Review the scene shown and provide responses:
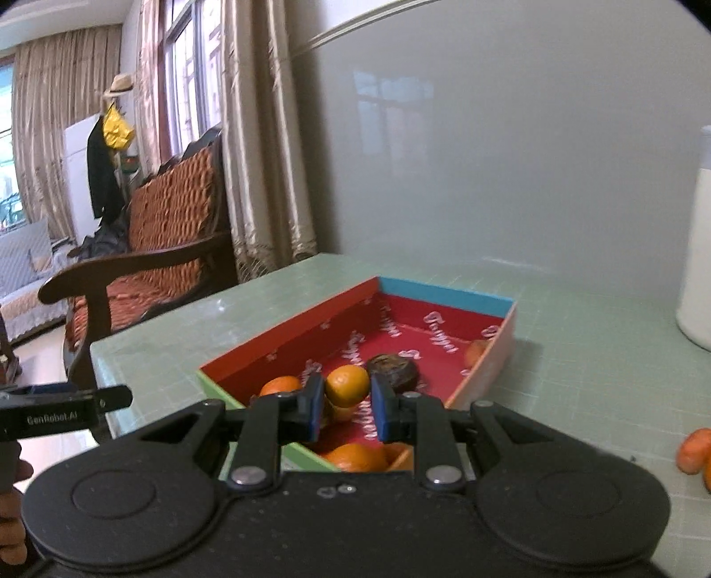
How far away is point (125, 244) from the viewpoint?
71.12 inches

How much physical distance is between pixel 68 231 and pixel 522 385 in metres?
3.36

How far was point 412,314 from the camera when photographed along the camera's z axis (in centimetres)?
37.3

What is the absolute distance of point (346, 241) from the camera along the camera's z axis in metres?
0.79

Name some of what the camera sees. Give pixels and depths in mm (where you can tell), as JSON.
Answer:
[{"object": "dark brown fruit", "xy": [395, 371], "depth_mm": 262}, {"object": "orange", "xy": [280, 386]}]

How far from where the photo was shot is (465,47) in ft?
1.38

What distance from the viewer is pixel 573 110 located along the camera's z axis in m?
0.35

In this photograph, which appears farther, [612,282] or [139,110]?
[139,110]

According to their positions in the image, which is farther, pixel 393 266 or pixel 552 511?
pixel 393 266

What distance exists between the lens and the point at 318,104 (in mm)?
696

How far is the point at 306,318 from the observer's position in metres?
0.31

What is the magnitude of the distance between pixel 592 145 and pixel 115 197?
8.341 feet

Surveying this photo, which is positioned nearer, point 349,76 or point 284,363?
point 284,363

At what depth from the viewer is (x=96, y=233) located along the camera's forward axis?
1719mm

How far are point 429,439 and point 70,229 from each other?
10.936 ft

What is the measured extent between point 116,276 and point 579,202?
935 mm

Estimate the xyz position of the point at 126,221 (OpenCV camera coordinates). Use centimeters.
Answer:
(-156.9, -57.6, 191.4)

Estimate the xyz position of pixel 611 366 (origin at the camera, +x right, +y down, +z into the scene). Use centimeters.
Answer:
(26.8, 6.4, 25.4)
